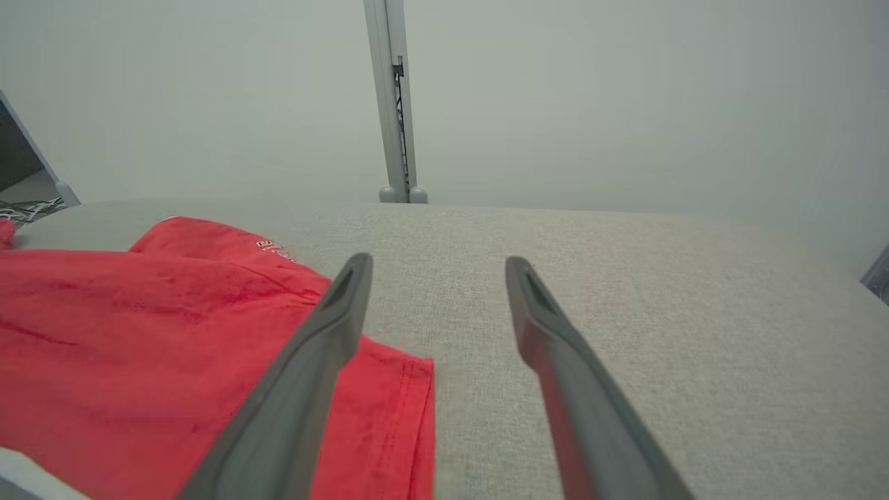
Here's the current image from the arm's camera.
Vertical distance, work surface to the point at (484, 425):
0.0 centimetres.
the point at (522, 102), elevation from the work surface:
6.3 centimetres.
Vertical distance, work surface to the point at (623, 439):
13.4 centimetres.
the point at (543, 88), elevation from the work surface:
8.6 centimetres.
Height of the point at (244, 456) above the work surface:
13.7 centimetres.
